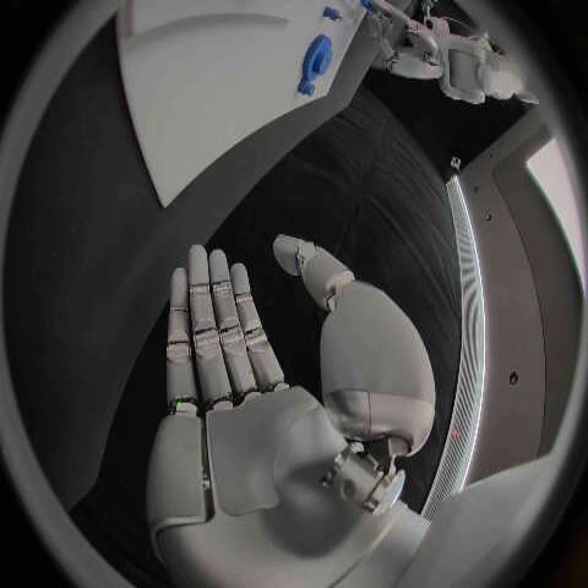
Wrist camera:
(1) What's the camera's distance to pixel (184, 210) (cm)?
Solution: Roughly 15.9 cm from the viewpoint.
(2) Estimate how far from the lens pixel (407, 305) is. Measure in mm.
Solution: 808 mm or so.
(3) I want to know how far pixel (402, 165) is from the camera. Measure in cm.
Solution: 118.9 cm or so.
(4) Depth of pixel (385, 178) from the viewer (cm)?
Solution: Depth: 101.4 cm.
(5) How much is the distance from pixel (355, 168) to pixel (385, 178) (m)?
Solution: Looks like 0.316 m.
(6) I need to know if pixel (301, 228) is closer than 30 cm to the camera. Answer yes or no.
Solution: No
